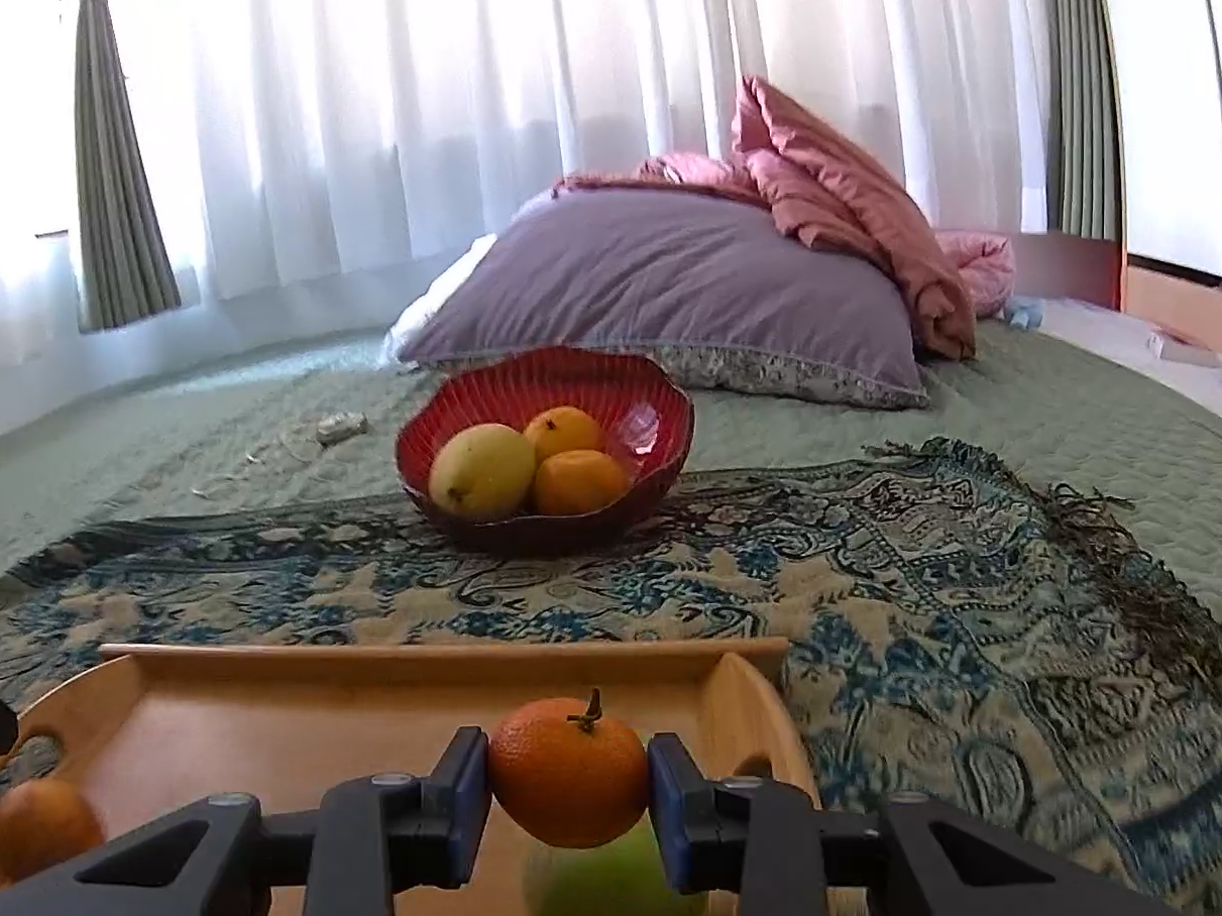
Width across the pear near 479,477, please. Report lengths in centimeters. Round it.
7 centimeters

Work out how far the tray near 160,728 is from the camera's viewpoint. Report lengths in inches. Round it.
14 inches

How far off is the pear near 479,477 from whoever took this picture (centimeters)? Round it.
50 centimeters

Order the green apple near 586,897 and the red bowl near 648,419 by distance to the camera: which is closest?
The green apple

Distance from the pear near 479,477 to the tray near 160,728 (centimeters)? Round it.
26 centimeters

